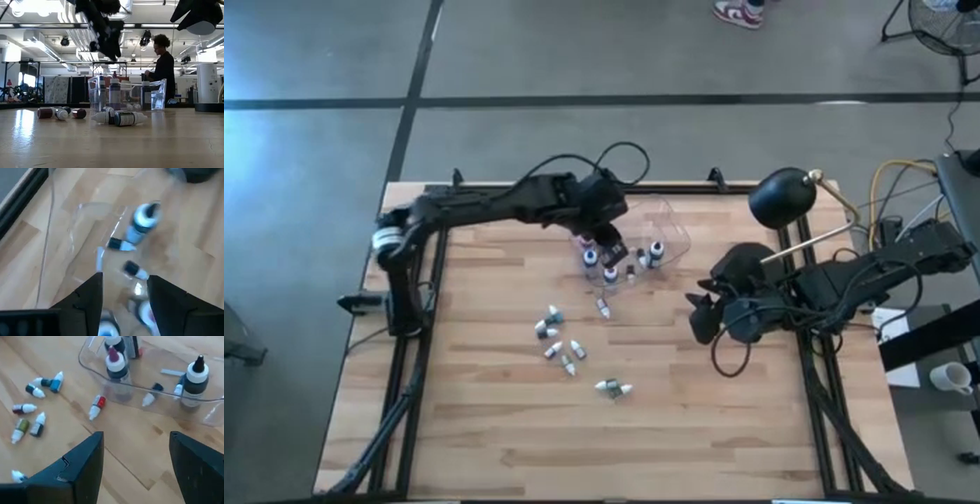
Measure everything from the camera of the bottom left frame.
The dark cap seen at column 199, row 364 and the red cap seen at column 96, row 407: distance?

About 7.5 in

how far away is the dark cap seen at column 199, row 364 from the camera in this shot

About 10.0 in

Judging from the image, how far is the surface at column 137, row 404 from the surface at column 219, row 464?

About 12.1 in

For this image, determine the depth of the red cap seen at column 96, row 407.

About 14.7 in

What is the true 3D distance from the surface at column 183, row 419 to the surface at column 181, row 404?

About 1.1 in

The surface at column 219, row 464 and the surface at column 137, row 404: which of them is farther from the lens?

The surface at column 137, row 404

what is distance between the surface at column 4, row 401 and the surface at column 111, row 434

About 10.1 in

